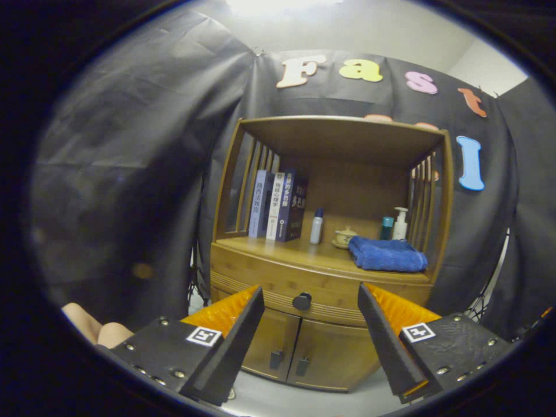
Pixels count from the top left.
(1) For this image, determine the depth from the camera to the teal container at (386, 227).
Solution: Roughly 57.4 centimeters from the viewpoint.
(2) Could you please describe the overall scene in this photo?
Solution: A wooden cabinet with an open shelf stands in front of black sheeting, with colourful letters fixed above and beside it. The shelf holds several upright books, a few bottles, a small pale ornate object and a blue cloth. Two gripper jaws with orange inner parts reach in from the bottom of the view.
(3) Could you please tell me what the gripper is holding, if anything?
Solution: The gripper is not holding anything; its jaws are open and empty.
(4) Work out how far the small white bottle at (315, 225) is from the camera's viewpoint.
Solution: That's 65.1 centimeters.
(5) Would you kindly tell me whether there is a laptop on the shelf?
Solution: No, there is no laptop on the shelf.
